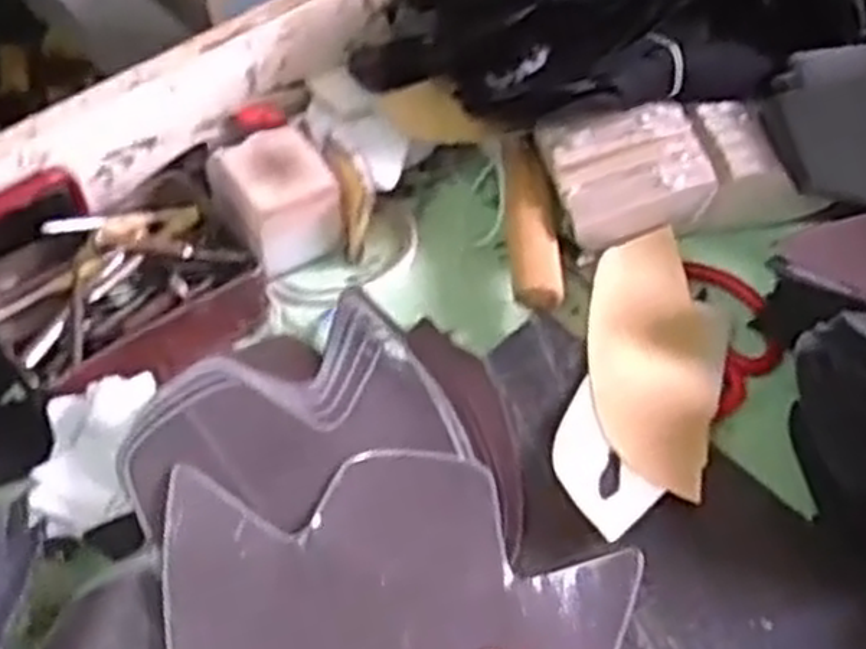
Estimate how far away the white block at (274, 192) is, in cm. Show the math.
Edges: (246, 136), (310, 263)
Actual size ≈ 7.7 cm
Apparent size = √((310 - 246)² + (263 - 136)²) = 142 px
Focal length ≈ 1030 px
Distance = focal length · actual size / apparent size = 1030 · 7.7 / 142 = 55.9 cm
